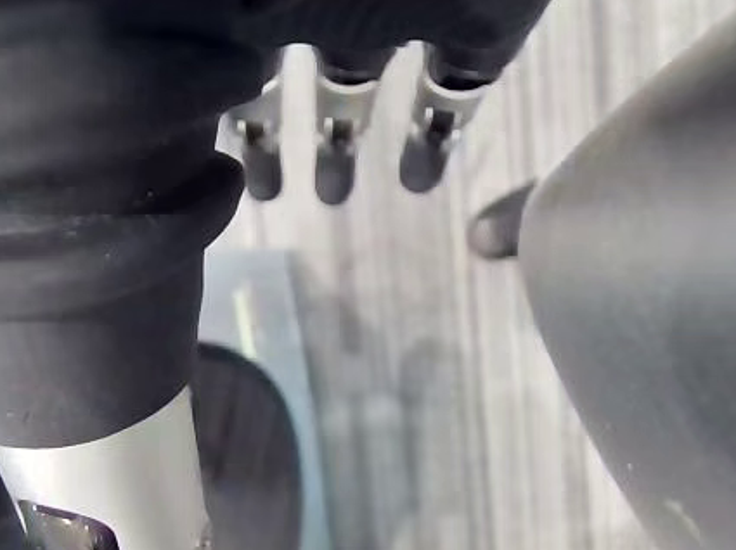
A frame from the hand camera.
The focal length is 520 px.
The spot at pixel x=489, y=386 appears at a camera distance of 64.9 centimetres.
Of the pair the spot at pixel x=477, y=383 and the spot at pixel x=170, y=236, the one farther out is the spot at pixel x=477, y=383.
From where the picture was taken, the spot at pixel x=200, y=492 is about 7.9 centimetres away.
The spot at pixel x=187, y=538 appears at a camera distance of 7.4 centimetres.
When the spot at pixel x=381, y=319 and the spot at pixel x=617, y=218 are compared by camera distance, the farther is the spot at pixel x=381, y=319.
